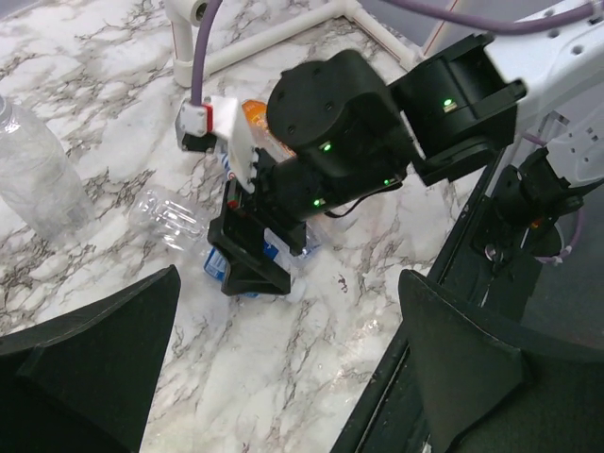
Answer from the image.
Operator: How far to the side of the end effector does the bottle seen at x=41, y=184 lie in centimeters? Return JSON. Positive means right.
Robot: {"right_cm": -22.7}
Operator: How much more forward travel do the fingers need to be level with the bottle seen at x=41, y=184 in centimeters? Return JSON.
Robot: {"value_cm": 15.8}
